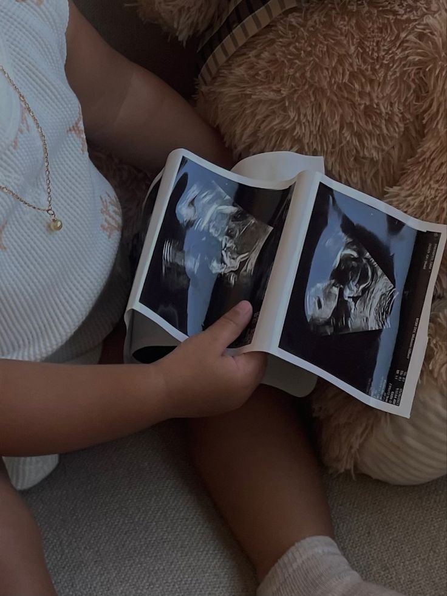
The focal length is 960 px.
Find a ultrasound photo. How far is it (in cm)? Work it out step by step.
Position in the image: (358, 294)
Edges: (356, 199), (359, 390)
Size in the image = sqrt((359 - 356)^2 + (390 - 199)^2) = 191 px
Physical size ≈ 10.7 cm
Depth = focal length * physical size / size in the image = 960 * 10.7 / 191 = 53.8 cm
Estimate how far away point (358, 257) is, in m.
0.54
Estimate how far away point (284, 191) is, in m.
0.54
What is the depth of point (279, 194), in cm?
53.9
